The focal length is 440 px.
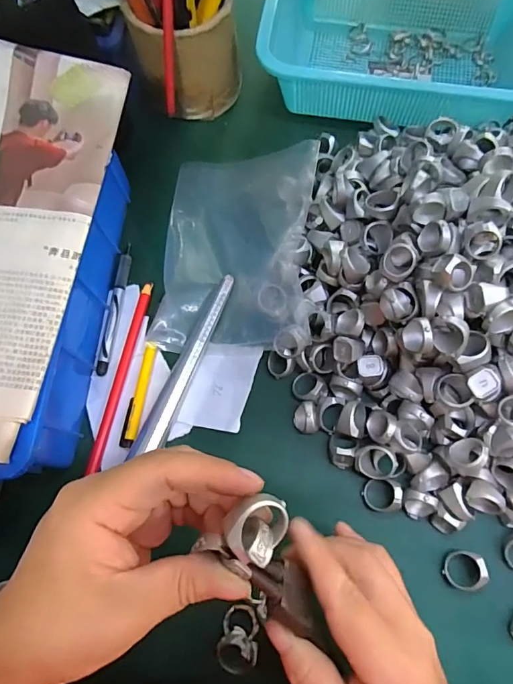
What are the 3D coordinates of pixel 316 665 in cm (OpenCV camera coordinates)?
(2.9, 15.3, 20.7)

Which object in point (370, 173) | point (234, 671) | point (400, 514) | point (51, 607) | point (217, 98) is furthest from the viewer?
point (217, 98)

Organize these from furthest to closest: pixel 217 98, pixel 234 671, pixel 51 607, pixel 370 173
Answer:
1. pixel 217 98
2. pixel 370 173
3. pixel 234 671
4. pixel 51 607

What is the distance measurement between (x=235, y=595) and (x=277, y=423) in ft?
0.553

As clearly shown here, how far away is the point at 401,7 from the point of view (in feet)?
1.553

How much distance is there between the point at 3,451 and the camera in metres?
0.262

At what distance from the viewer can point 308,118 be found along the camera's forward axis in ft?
1.463

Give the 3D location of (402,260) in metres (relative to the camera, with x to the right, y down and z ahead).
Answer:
(0.105, -0.058, 0.308)

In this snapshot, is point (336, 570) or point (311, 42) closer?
point (336, 570)

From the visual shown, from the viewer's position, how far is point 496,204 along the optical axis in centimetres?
28.9

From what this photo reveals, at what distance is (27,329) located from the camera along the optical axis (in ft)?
0.917

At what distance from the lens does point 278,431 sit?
344 millimetres

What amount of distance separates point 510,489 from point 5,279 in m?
0.367

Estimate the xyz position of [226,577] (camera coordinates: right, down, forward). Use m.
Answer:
(-0.012, 0.099, 0.186)

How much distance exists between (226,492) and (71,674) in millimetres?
88

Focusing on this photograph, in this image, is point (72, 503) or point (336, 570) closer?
point (72, 503)

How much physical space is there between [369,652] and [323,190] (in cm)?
34.2

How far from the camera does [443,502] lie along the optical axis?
0.307 meters

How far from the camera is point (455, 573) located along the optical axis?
296mm

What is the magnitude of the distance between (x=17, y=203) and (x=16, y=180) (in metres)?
0.018

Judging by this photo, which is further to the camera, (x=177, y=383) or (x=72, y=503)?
(x=177, y=383)

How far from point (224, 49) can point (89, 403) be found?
339 mm

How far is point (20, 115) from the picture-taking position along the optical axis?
0.320 metres
